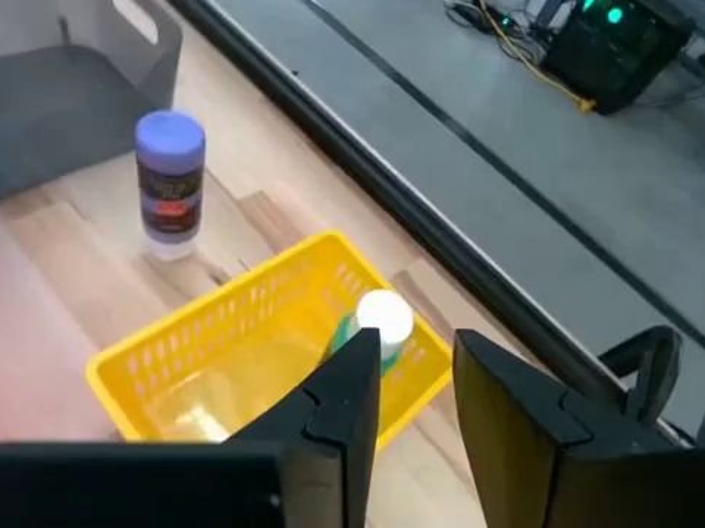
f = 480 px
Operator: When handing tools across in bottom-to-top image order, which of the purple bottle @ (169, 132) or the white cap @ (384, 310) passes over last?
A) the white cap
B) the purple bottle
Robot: B
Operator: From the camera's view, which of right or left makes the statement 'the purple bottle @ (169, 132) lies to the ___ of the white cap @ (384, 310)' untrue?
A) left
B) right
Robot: B
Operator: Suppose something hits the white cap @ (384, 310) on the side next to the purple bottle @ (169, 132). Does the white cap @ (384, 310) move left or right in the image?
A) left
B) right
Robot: B
